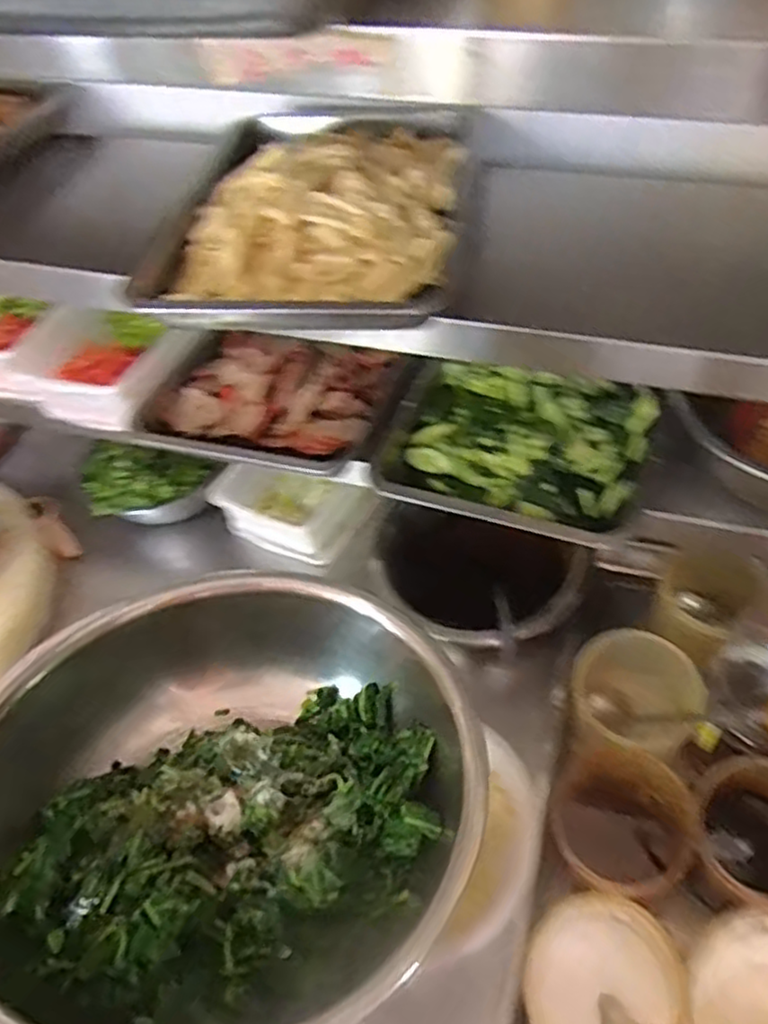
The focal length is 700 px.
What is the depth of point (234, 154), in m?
0.658
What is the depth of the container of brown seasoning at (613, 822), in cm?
68.7
